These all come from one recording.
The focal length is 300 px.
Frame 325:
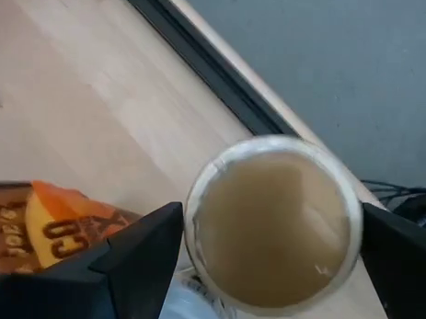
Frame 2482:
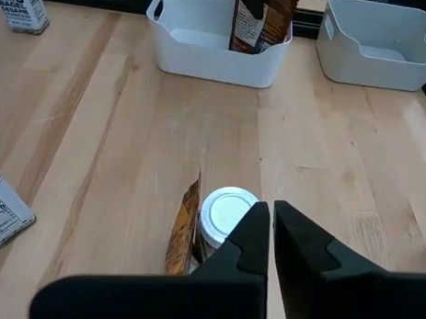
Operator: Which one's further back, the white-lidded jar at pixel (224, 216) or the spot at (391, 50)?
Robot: spot at (391, 50)
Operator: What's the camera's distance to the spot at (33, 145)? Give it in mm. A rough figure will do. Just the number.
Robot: 354
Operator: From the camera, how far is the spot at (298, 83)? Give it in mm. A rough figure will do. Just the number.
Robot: 469
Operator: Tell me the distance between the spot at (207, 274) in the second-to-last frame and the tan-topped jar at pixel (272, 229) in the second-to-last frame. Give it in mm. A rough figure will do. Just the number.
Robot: 26
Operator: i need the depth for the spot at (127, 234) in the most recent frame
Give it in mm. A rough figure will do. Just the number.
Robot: 298
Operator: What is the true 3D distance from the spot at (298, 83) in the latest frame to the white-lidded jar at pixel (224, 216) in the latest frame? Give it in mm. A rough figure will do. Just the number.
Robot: 339
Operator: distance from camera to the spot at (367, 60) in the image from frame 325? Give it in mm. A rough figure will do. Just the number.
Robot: 970
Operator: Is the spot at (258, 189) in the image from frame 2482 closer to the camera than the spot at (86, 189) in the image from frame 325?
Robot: No
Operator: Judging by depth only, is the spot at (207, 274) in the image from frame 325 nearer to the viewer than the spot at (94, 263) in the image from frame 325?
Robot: No
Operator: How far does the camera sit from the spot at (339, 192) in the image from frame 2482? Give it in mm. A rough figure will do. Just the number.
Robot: 346
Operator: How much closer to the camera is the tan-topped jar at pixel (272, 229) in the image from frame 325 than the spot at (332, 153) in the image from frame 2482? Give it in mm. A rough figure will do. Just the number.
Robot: 290
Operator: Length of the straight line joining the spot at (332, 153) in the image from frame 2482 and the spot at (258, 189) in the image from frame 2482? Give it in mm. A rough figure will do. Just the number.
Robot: 123
